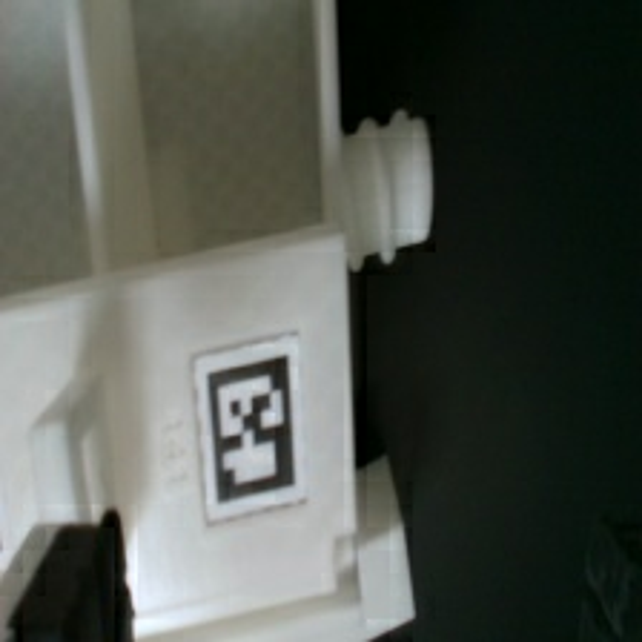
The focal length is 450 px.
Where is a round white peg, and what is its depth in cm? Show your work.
Location: (394, 179)
Edge pixels: (342, 190), (431, 190)
Size in pixels = 431 − 342 = 89 px
Physical size ≈ 2.5 cm
Depth = focal length × physical size / size in pixels = 450 × 2.5 / 89 = 12.6 cm
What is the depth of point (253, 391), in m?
0.11
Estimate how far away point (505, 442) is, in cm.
18.1
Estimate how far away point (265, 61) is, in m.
0.15
